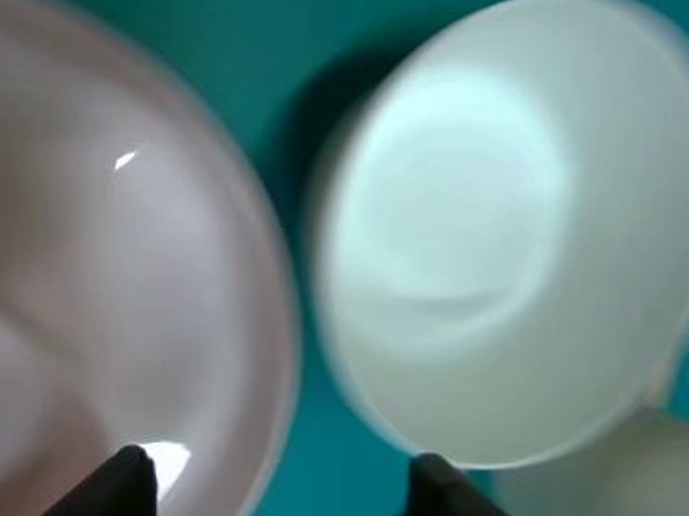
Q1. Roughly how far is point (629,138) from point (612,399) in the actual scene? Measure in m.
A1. Around 0.076 meters.

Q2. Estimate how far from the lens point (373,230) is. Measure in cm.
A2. That's 17.7 centimeters.

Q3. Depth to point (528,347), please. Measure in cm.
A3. 19.7 centimeters or so.

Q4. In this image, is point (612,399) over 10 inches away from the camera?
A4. No

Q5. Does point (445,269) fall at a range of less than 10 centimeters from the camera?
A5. No

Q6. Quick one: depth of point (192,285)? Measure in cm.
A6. The camera is 16.0 centimeters from point (192,285).

